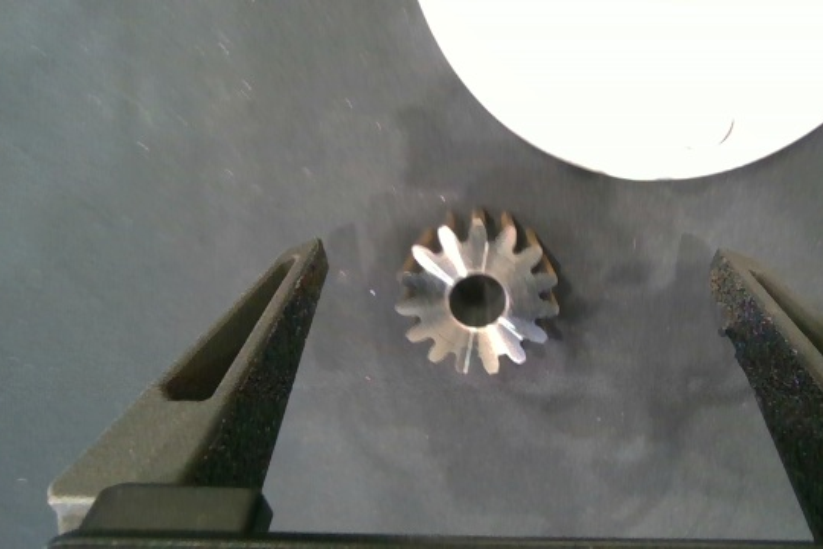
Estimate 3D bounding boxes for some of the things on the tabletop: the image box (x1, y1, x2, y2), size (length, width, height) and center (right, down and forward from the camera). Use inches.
silver metal gear: [396, 210, 559, 374]; [1.6, 1.6, 1.0]; [0.7, 0.1, 5.4] in

